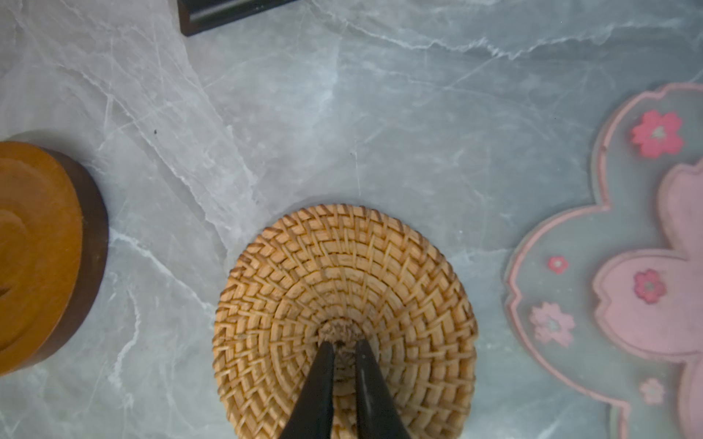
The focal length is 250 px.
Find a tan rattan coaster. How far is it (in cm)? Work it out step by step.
Pixel: (342, 273)
Edges: (215, 321), (476, 321)
Size in the image = 476 − 215 = 261 px
True size ≈ 10.7 cm
Distance = focal length × true size / size in the image = 250 × 10.7 / 261 = 10.2 cm
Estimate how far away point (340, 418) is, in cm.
9.6
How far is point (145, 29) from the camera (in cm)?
13.8
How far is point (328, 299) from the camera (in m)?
0.10
